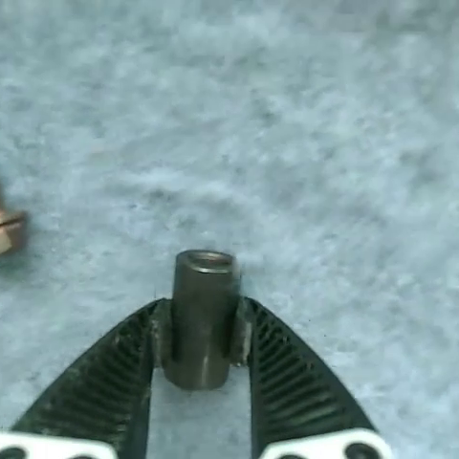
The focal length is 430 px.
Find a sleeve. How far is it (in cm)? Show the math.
Pixel: (205, 288)
Opposite edges: (202, 250), (202, 389)
Size in pixels = 389 - 250 = 139 px
Physical size ≈ 3.7 cm
Distance = focal length * physical size / size in pixels = 430 * 3.7 / 139 = 11.4 cm
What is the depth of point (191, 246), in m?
0.121
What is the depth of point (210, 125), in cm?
11.1
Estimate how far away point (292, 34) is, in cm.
10.4
